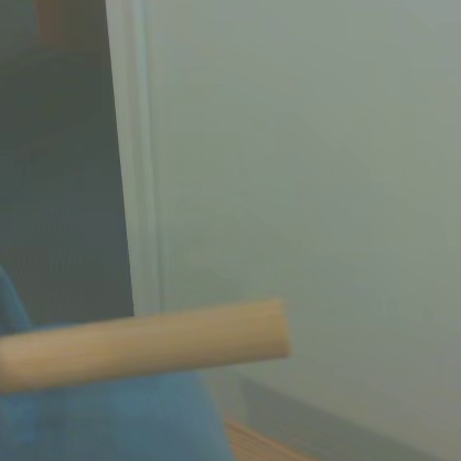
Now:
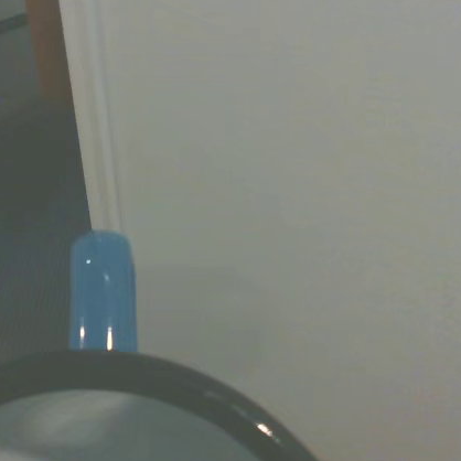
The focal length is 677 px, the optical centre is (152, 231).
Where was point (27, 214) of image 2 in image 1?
[28, 161]
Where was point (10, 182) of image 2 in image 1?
[10, 128]
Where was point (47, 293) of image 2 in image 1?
[51, 242]
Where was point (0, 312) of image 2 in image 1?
[3, 260]
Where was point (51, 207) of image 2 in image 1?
[53, 155]
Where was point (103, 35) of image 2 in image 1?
out of view
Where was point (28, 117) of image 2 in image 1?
[27, 61]
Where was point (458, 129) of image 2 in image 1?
out of view
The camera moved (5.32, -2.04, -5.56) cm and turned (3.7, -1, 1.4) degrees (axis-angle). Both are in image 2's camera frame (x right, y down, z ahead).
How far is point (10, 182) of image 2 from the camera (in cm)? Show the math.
Same point in image 1: (10, 128)
Lens distortion: small
With the camera's turn undone = (10, 128) rotated by (-3.7, 1, -1.4) degrees = (21, 176)
Disparity in x = 21 - 10 = 11 px
Pixels from centre = 21 - 152 = -131 px
Depth = (focal length * move right - pixels from centre * move ahead) / disparity = (677 * 5.32 - (-131) * (-5.56)) / 11 = (3601.64 - 728.36) / 11 = 2873.28 / 11 = 261.2 cm
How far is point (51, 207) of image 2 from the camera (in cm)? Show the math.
Same point in image 1: (53, 155)
Lens distortion: small
With the camera's turn undone = (53, 155) rotated by (-3.7, 1, -1.4) degrees = (64, 201)
Disparity in x = 64 - 51 = 13 px
Pixels from centre = 64 - 152 = -88 px
Depth = (focal length * move right - pixels from centre * move ahead) / disparity = (677 * 5.32 - (-88) * (-5.56)) / 13 = (3601.64 - 489.28) / 13 = 3112.36 / 13 = 239.4 cm
